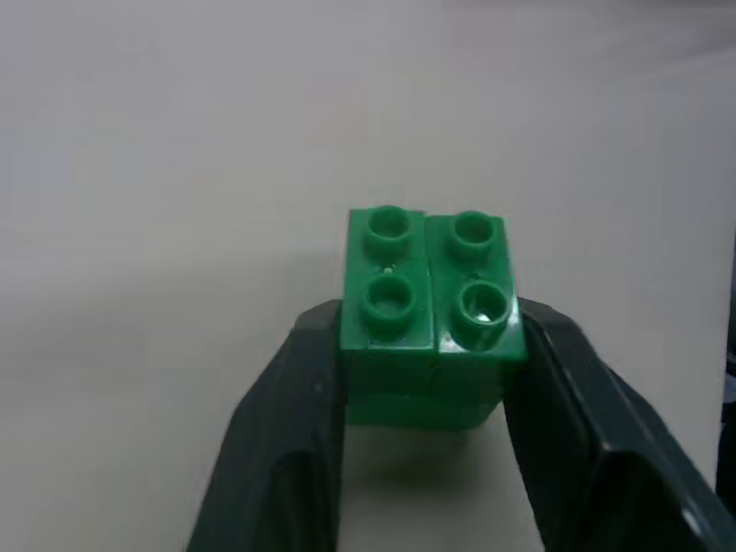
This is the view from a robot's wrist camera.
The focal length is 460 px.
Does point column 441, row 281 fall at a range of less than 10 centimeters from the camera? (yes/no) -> yes
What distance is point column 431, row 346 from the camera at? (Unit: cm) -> 8 centimeters
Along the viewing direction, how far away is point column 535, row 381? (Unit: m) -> 0.07 meters
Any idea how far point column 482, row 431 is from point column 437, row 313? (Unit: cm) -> 3 centimeters
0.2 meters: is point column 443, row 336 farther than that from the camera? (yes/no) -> no
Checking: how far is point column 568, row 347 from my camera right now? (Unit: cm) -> 7 centimeters
